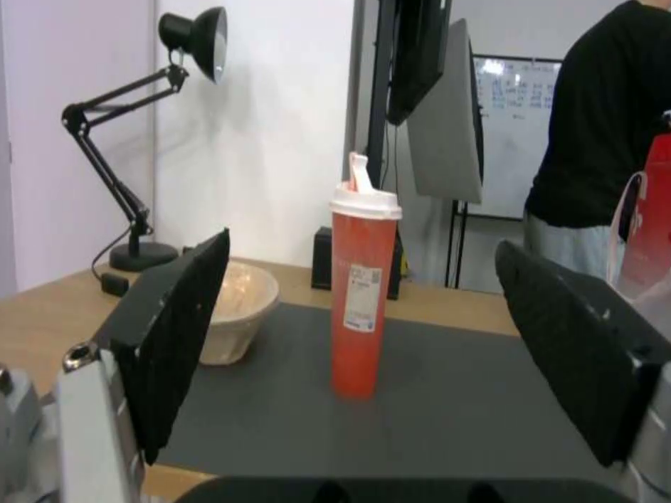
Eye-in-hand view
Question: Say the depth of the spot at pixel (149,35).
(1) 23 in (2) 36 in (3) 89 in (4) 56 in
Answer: 2

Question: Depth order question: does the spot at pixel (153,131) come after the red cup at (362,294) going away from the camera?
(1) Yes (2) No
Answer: 1

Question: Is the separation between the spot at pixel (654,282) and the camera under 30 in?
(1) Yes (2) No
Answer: 1

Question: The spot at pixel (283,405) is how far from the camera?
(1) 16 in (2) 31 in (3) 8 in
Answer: 1

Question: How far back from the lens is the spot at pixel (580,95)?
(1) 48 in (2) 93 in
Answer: 1

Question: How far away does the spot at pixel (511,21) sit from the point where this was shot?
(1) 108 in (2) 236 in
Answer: 1

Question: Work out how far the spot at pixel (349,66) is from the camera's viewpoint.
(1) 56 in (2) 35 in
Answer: 2

